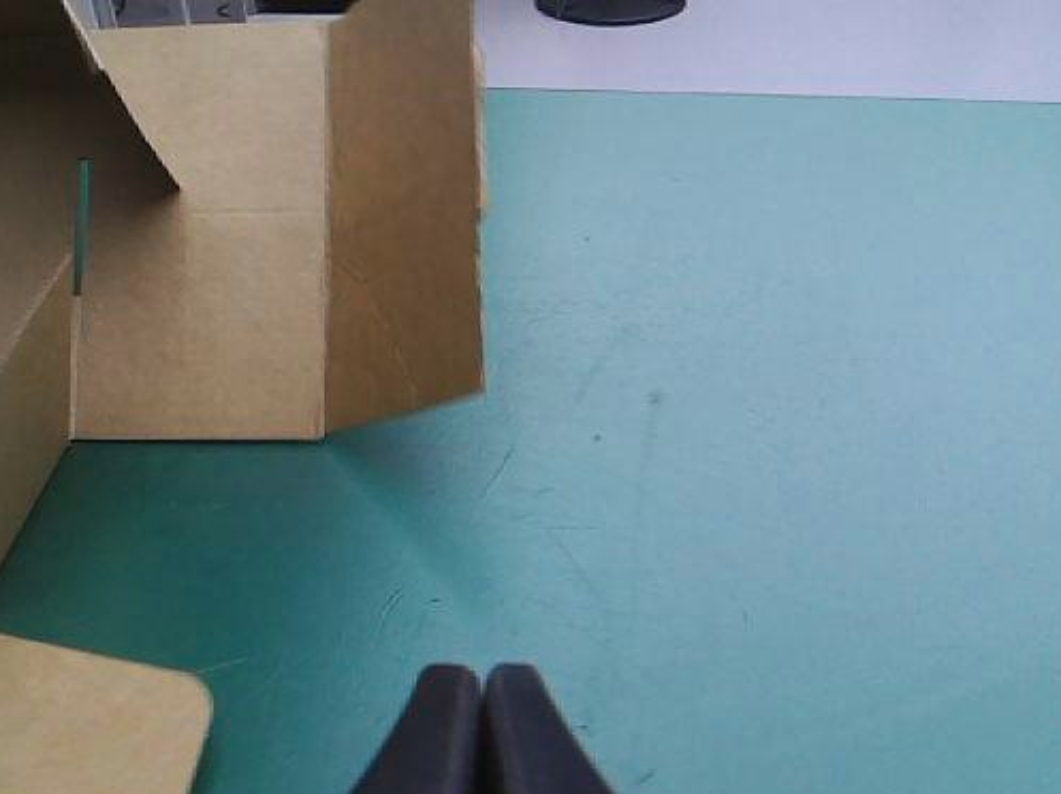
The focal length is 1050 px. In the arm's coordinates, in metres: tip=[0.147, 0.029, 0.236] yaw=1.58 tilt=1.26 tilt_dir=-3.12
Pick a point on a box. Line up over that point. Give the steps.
Box: at (195, 323)
Going straight down, the gripper lands: below the image
Gap right in the image: about -0.121 m
Gap up in the image: about 0.304 m
Image right, in the arm's axes = (cos(yaw), sin(yaw)) = (cos(1.58), sin(1.58)) = (-0.009, 1.000)
Image up, in the arm's axes = (-sin(yaw), cos(yaw)) = (-1.000, -0.009)
Move = gap right * image right + gap up * image up = -0.121 * (-0.009, 1.000) + 0.304 * (-1.000, -0.009) = (-0.303, -0.124) m
New position = tip + move = (0.147, 0.029) + (-0.303, -0.124) = (-0.156, -0.095) m
Length of the move = sqrt((-0.303)^2 + (-0.124)^2) = 0.327 m
Lined up before moving (within 0.02 m)? 0.327 >= 0.02, so no
